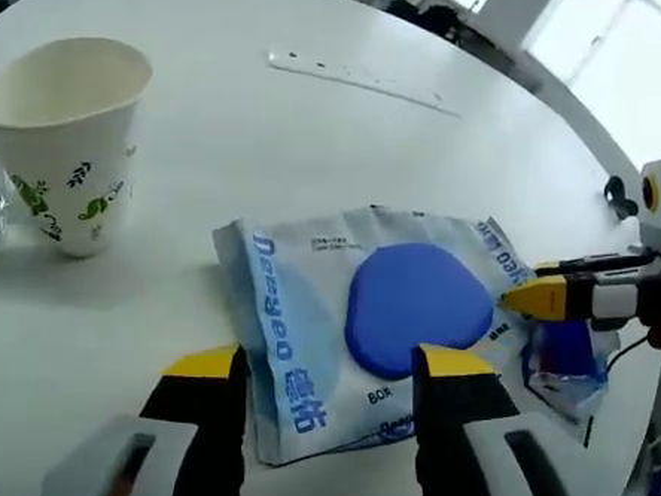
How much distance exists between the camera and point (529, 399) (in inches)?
6.88

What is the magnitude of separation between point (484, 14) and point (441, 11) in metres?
0.80

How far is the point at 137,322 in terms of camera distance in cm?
11.5

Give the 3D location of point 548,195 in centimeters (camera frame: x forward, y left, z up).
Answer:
(40.3, -34.2, 7.2)

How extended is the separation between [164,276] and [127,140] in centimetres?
6.7

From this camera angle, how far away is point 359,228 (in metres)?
0.18

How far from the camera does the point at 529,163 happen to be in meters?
0.45

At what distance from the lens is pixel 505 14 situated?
196.3 centimetres

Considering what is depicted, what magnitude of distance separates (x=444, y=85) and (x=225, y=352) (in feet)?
1.78

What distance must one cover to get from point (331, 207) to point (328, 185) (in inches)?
0.76

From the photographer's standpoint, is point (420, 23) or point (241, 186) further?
point (420, 23)

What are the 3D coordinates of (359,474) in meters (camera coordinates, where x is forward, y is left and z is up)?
(0.116, -0.014, -0.103)

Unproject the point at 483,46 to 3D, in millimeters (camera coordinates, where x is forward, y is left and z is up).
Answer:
(1930, -1249, 1563)

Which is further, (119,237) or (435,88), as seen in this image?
(435,88)

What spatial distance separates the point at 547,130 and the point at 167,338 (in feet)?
3.44

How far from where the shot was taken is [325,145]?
23.3 centimetres

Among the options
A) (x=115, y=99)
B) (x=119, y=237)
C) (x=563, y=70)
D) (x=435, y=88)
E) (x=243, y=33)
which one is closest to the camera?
(x=115, y=99)

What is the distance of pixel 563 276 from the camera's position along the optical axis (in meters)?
0.17

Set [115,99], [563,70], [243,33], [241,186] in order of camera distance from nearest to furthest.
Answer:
[115,99]
[241,186]
[243,33]
[563,70]

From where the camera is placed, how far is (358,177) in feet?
0.74

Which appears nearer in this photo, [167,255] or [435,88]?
[167,255]

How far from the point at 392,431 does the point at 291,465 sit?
0.158 feet

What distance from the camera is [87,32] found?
0.20 m
